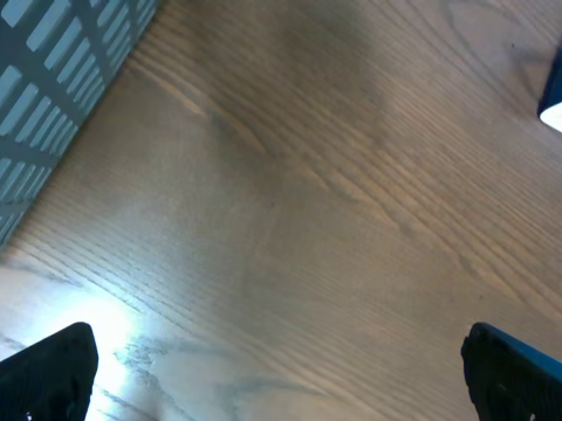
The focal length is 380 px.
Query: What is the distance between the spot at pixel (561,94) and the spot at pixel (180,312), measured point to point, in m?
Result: 0.466 m.
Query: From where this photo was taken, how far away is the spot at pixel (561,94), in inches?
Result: 16.6 in.
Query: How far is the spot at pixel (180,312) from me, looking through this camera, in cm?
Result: 34.6 cm.
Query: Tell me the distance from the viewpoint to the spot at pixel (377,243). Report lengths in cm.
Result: 39.4 cm.
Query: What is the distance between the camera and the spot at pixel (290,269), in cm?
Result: 37.1 cm.
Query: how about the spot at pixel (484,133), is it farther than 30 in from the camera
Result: No.
